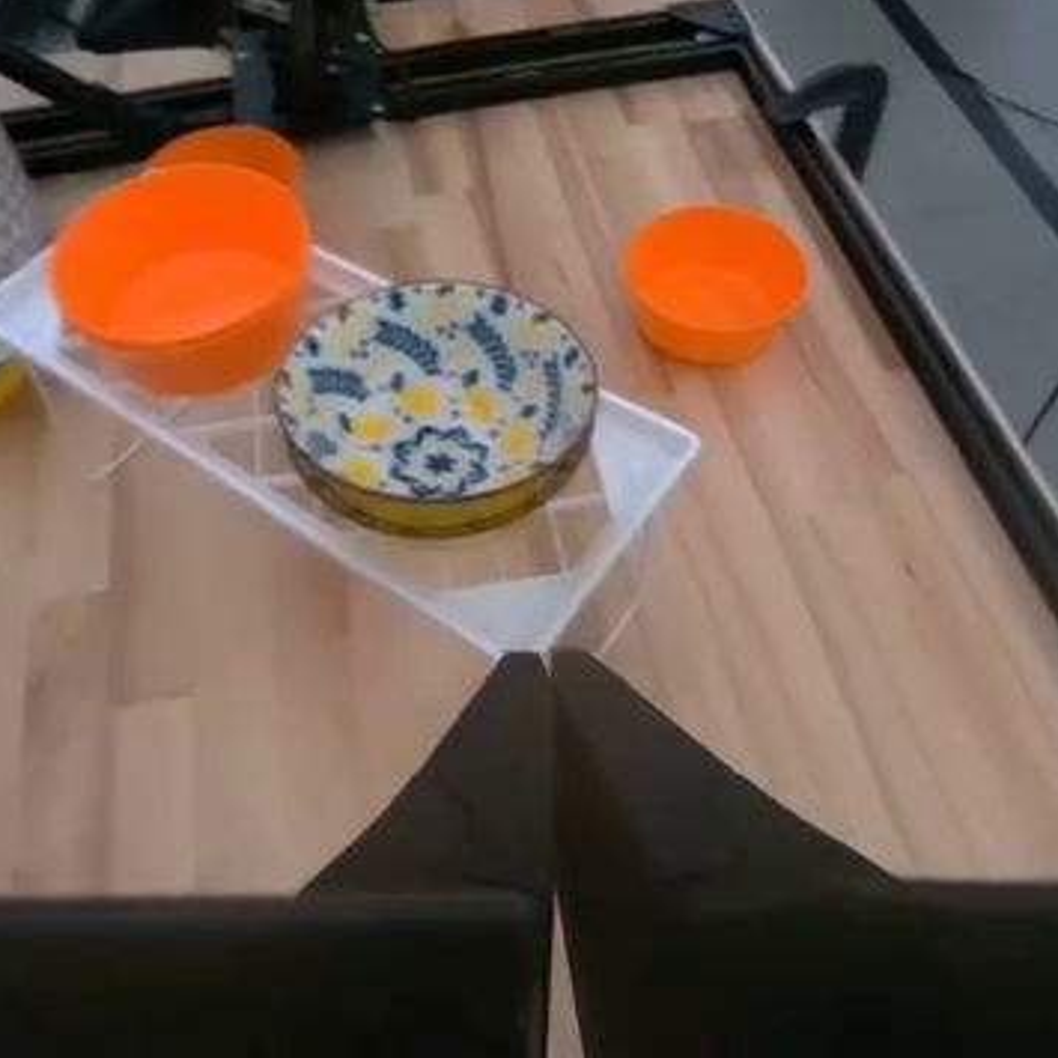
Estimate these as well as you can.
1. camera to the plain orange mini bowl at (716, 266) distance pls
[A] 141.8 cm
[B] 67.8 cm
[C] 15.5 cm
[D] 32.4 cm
[B]
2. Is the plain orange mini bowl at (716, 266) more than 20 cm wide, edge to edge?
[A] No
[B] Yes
[A]
